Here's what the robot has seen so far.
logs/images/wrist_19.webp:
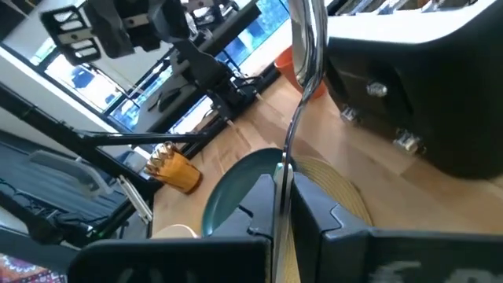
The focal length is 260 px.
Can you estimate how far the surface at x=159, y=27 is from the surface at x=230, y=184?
Approximately 31.0 centimeters

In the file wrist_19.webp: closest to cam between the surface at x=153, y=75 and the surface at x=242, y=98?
The surface at x=242, y=98

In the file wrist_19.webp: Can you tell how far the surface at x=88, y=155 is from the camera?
Approximately 63.5 centimeters

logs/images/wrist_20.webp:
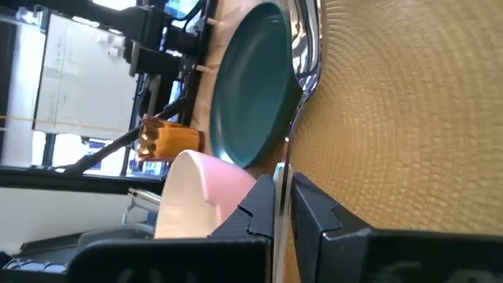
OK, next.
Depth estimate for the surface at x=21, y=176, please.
Approximately 49.7 centimeters

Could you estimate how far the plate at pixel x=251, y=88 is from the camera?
Approximately 33.3 centimeters

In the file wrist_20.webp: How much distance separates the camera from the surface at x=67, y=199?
Approximately 284.2 centimeters

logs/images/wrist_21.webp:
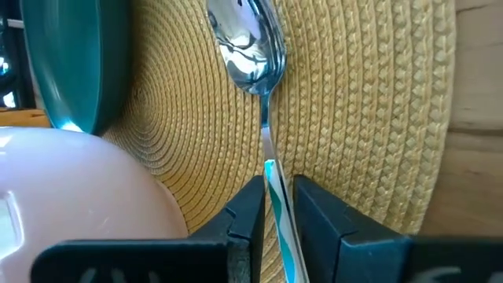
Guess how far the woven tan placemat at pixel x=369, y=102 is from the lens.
Approximately 8.3 centimeters

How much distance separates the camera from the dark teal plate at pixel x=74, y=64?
Approximately 24.8 centimeters

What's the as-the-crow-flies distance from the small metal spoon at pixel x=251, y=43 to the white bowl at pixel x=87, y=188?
Approximately 9.8 centimeters

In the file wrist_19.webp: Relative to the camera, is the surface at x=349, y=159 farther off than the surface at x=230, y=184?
No

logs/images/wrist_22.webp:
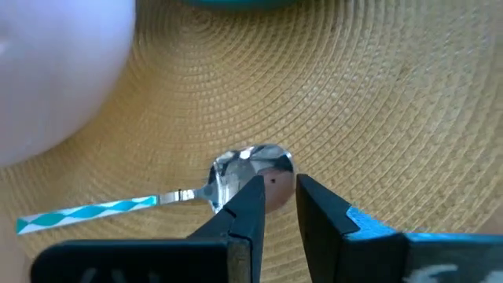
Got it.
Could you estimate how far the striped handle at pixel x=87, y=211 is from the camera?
Approximately 15.8 centimeters

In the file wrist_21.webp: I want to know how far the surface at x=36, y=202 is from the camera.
Approximately 9.9 centimeters

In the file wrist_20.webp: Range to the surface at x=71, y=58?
Approximately 257.1 centimeters

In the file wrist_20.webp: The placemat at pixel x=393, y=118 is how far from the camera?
Approximately 15.7 centimeters

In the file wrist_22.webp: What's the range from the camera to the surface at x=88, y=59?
Approximately 11.1 centimeters

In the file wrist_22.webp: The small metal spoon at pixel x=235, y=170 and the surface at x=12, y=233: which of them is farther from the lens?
The surface at x=12, y=233

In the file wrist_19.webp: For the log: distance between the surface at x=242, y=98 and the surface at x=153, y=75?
Approximately 275.8 centimeters

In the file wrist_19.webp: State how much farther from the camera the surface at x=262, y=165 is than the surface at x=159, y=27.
Approximately 22.6 centimeters

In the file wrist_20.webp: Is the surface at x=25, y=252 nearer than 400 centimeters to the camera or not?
Yes

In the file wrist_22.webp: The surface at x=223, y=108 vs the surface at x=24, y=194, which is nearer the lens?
The surface at x=223, y=108

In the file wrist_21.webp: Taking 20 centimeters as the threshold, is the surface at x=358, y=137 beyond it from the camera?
No

